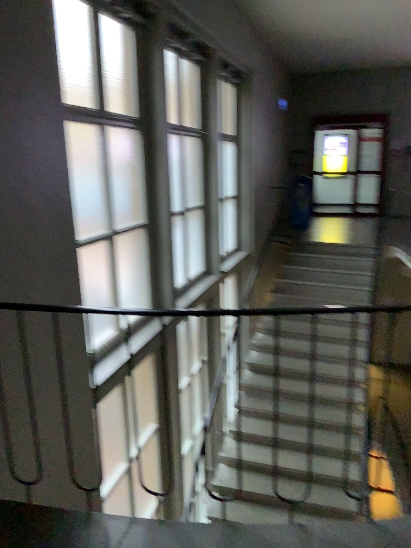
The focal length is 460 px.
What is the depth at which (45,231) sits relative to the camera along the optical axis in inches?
94.9

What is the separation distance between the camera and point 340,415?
5.90ft

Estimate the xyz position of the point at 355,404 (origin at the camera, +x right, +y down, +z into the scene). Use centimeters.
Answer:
(59, 53, 177)

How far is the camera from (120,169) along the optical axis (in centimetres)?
392

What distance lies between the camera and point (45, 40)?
2334mm

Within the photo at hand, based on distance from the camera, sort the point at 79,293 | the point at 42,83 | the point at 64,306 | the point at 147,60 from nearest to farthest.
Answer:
the point at 64,306 < the point at 42,83 < the point at 79,293 < the point at 147,60

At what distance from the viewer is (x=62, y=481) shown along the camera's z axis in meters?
2.67

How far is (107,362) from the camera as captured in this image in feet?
11.2

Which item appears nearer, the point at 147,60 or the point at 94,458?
the point at 94,458

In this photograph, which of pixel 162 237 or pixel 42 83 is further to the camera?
pixel 162 237

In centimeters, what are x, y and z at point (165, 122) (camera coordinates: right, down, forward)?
(-35, -128, 401)

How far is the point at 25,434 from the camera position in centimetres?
228

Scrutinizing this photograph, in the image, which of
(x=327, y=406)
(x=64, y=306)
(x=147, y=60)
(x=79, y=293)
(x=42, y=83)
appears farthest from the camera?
(x=147, y=60)

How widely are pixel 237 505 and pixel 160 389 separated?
2662 mm

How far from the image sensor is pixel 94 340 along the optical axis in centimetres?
338

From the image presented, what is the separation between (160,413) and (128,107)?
9.40 feet

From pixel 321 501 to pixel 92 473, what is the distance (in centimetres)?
169

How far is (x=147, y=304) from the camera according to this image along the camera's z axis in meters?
4.45

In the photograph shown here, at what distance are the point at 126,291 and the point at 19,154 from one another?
2302 mm

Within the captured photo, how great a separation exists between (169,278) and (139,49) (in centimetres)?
202

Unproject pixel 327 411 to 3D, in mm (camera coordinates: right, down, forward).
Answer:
(486, 566, 1804)

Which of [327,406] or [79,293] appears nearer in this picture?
[327,406]

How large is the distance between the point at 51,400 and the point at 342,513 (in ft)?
5.18
